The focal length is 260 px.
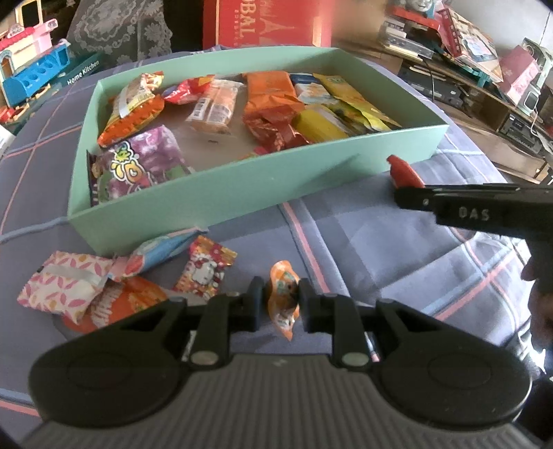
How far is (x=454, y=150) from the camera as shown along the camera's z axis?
32.3cm

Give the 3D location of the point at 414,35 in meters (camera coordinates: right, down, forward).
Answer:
(0.519, -0.714, 0.686)

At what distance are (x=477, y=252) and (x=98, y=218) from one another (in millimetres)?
331

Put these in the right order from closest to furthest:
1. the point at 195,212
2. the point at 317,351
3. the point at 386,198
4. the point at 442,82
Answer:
the point at 317,351 < the point at 195,212 < the point at 386,198 < the point at 442,82

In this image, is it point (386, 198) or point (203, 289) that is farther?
point (386, 198)

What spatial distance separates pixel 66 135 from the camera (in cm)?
25.2

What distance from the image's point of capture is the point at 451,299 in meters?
0.177

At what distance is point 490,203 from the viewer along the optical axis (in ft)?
0.324

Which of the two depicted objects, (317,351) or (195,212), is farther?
(195,212)

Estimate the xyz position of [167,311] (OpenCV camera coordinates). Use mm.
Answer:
(-40, 32, 81)

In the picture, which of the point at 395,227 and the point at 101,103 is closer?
the point at 395,227

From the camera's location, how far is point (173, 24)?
24.94 inches

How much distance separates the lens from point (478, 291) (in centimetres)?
18.1

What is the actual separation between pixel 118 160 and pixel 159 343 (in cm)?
17.3

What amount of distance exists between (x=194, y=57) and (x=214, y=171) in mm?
240

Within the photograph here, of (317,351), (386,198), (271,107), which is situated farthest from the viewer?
(271,107)

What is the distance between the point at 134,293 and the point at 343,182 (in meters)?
0.200

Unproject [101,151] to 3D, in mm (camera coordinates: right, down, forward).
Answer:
(-192, -76, 222)

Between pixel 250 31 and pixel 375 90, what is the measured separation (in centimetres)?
41.0

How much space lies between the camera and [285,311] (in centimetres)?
13.4

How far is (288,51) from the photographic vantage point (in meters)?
0.336

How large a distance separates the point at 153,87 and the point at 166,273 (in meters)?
0.224

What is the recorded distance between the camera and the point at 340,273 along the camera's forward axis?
187mm
